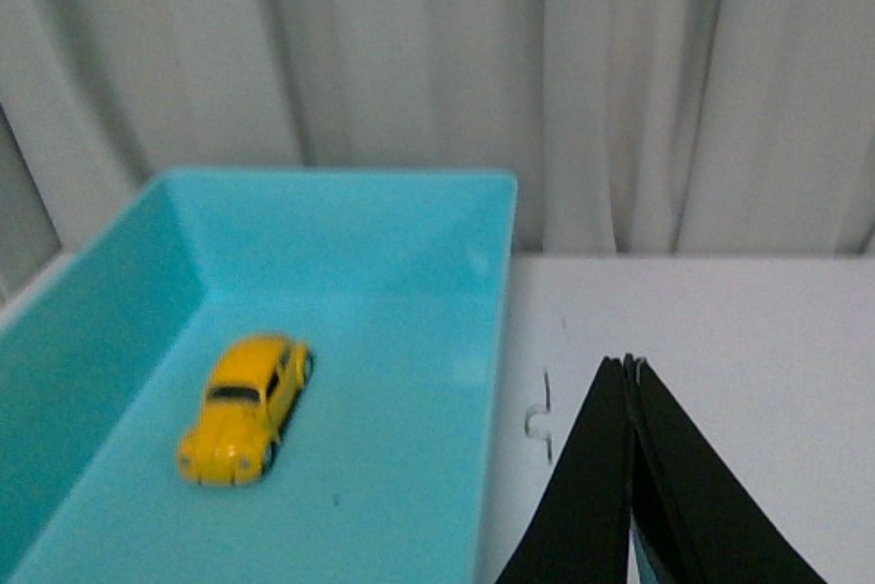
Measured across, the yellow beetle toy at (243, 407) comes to 0.048 m.
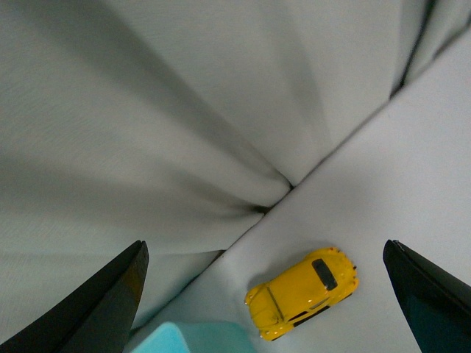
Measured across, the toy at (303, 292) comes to 0.042 m.
